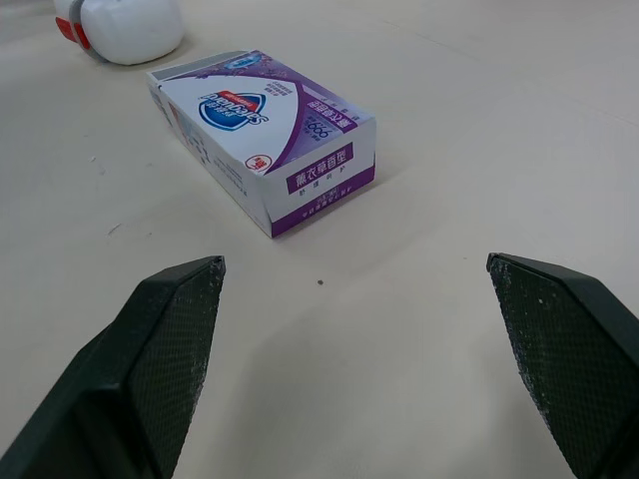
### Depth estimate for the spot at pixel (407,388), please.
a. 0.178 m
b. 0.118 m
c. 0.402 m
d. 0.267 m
b

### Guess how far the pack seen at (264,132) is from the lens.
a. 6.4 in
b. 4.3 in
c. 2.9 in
a

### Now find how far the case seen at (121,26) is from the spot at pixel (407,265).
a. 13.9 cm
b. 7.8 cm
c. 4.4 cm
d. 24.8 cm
d

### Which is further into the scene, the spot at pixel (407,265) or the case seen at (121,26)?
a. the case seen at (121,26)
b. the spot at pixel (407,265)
a

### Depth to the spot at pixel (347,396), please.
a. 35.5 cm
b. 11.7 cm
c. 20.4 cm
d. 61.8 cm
b

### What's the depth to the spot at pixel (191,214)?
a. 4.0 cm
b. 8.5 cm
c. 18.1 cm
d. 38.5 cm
c

